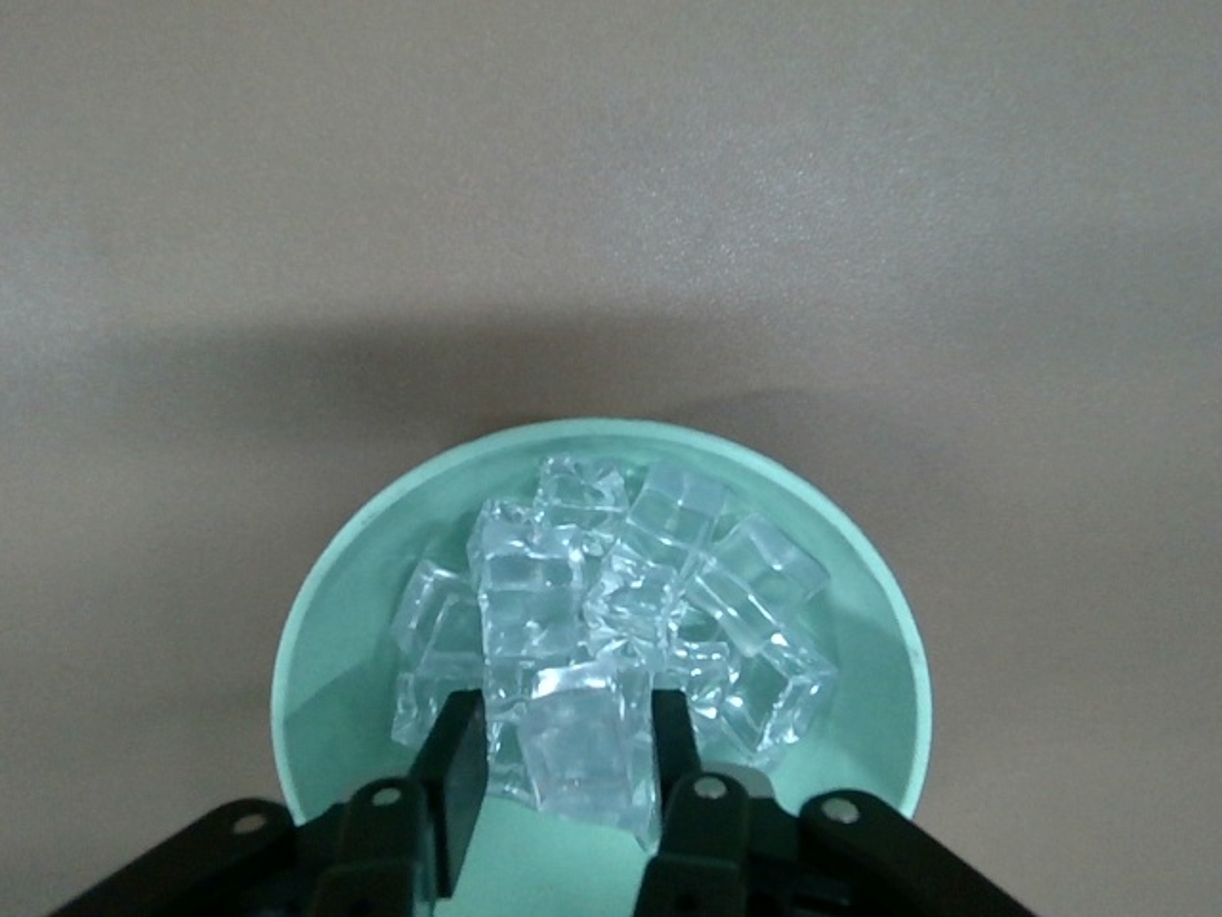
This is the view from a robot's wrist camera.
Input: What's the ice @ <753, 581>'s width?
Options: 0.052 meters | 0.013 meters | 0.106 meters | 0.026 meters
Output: 0.026 meters
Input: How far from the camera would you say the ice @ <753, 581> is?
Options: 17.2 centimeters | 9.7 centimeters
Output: 17.2 centimeters
